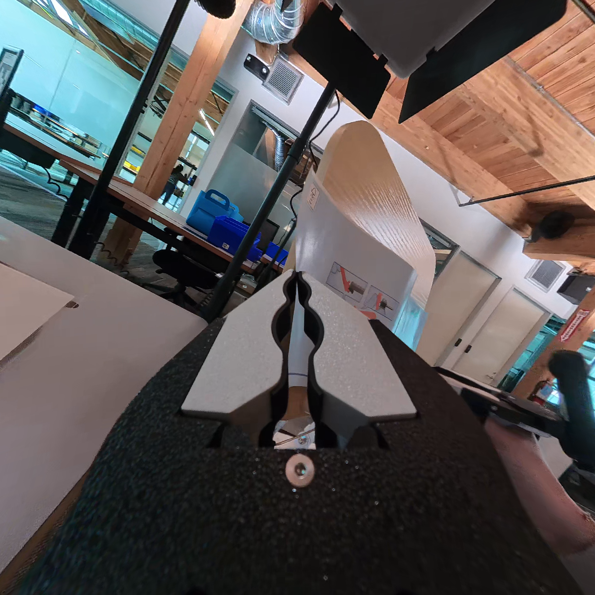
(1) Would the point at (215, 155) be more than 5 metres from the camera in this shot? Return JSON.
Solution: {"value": false}
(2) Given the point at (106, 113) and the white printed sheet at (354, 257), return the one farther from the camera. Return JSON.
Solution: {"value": "point at (106, 113)"}
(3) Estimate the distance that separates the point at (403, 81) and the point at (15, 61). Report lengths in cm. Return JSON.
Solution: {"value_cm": 362.0}
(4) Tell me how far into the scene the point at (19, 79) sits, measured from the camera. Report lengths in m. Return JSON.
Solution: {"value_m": 3.056}
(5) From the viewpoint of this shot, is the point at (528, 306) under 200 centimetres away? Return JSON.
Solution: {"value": false}
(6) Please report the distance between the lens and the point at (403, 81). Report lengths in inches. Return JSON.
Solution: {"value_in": 120.1}
